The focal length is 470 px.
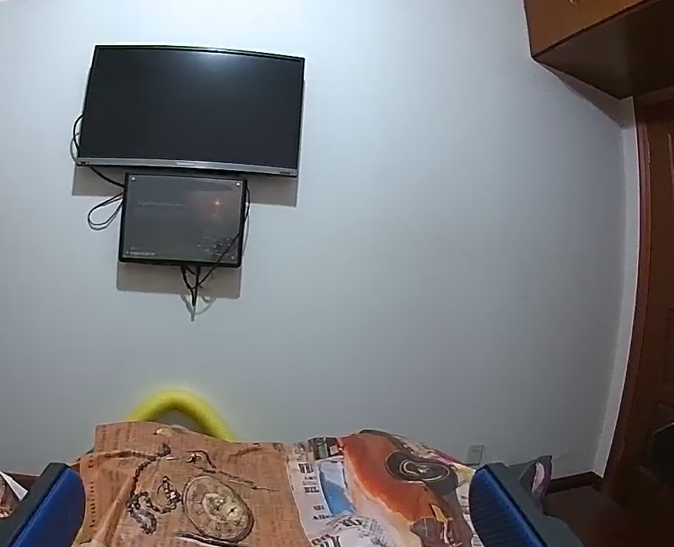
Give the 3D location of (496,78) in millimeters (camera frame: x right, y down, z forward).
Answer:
(708, -860, 1858)

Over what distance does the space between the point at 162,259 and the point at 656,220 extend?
7.172ft

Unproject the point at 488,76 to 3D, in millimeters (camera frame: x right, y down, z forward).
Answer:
(669, -858, 1847)

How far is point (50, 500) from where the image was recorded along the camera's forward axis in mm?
86

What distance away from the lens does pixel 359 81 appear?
65.95 inches

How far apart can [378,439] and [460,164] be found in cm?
120.1

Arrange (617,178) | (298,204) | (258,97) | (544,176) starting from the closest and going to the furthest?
(258,97) < (298,204) < (544,176) < (617,178)

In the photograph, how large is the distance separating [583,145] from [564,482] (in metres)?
1.659

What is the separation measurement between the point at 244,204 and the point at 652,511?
2.194 m

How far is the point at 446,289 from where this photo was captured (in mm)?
1787

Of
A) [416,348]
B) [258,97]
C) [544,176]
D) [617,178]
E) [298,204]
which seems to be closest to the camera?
[258,97]

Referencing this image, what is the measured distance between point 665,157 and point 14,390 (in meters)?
2.957

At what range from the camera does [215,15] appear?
59.68 inches

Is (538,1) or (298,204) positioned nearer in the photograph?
(298,204)

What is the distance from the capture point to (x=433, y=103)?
1.766 meters

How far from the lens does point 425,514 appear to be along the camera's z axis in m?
0.763

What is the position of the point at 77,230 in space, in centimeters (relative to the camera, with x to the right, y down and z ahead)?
(-85.0, -16.6, 139.6)

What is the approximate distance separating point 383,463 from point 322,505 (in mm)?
167

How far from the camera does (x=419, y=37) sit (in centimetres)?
175.2

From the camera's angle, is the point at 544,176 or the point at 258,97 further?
the point at 544,176

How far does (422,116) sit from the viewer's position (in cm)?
175.2

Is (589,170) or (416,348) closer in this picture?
(416,348)

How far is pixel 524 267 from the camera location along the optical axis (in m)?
1.901
